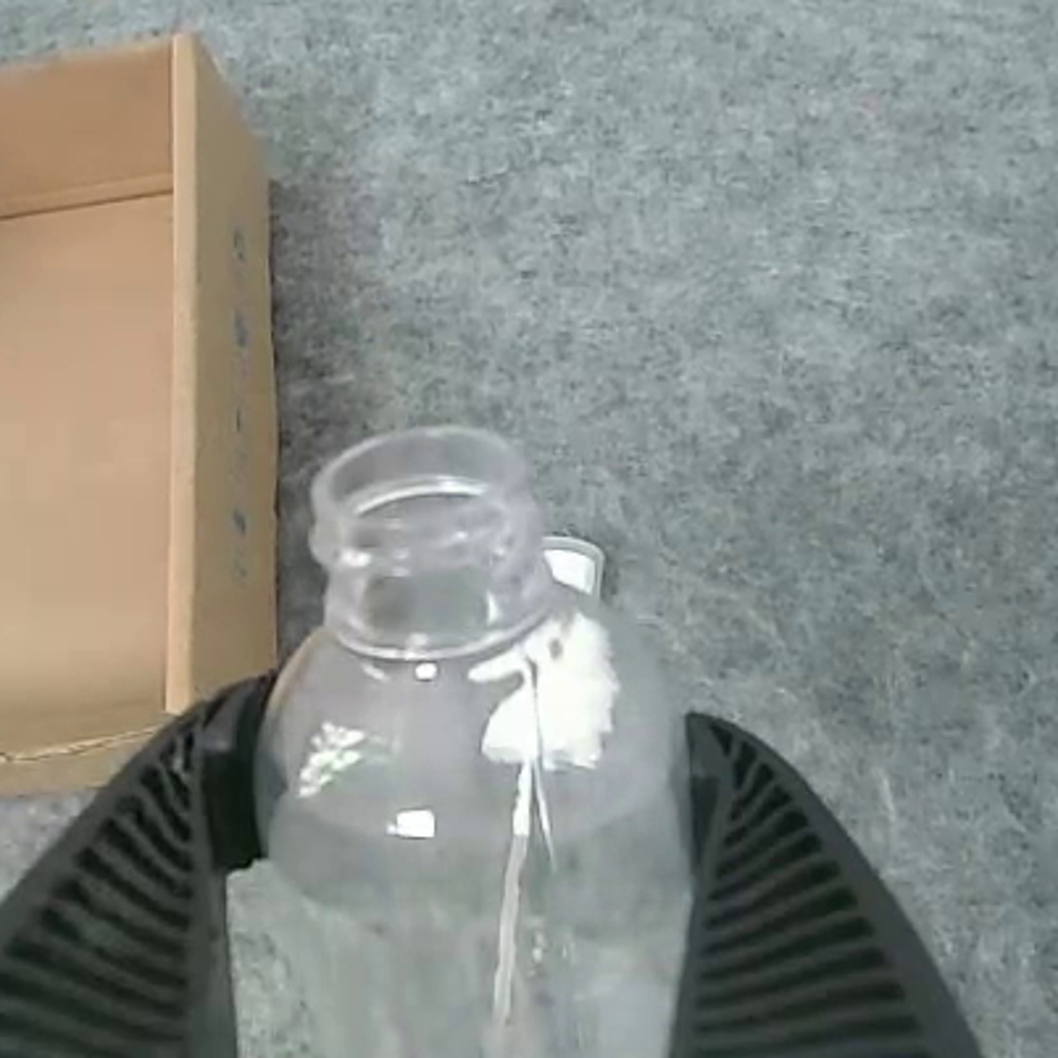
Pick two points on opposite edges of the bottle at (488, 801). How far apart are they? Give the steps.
Physical size ≈ 4.2 cm
Opposite edges: (275, 801), (685, 801)
Size in pixels = 685 - 275 = 410 px
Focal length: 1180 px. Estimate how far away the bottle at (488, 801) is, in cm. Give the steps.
Distance from the camera = focal length · physical size / size in pixels = 1180 · 4.2 / 410 = 12.1 cm
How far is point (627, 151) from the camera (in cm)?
31.8
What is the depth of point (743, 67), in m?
0.32
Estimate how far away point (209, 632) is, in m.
0.23
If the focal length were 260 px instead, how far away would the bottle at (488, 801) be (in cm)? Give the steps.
Distance from the camera = focal length · physical size / size in pixels = 260 · 4.2 / 410 = 2.7 cm
